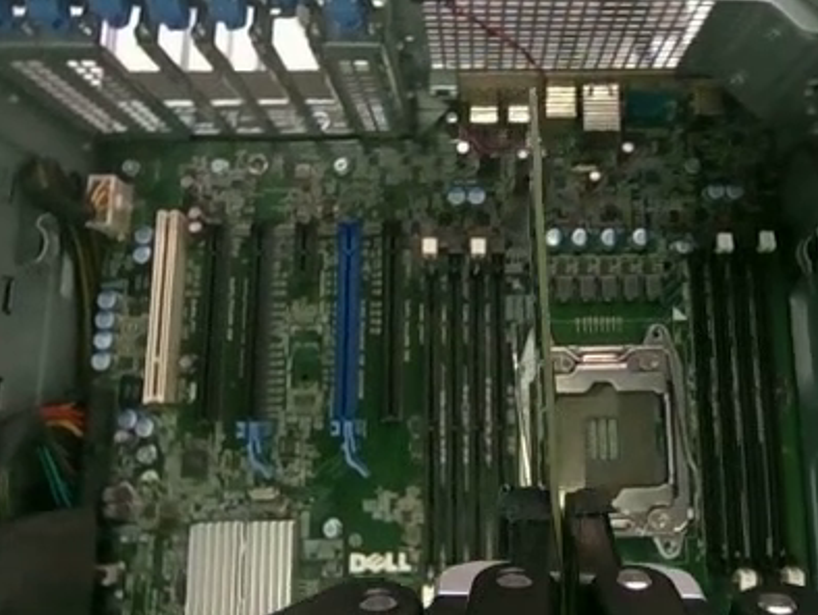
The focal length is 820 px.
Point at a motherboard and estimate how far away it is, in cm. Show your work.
Location: (320, 308)
Edges: (111, 410), (784, 327)
Apparent span = √((784 − 111)² + (410 − 327)²) = 678 px
Physical span ≈ 30.8 cm
Distance = focal length × physical span / apparent span = 820 × 30.8 / 678 = 37.3 cm
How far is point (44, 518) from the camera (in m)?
0.295
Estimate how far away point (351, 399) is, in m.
0.364
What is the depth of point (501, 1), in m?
0.303
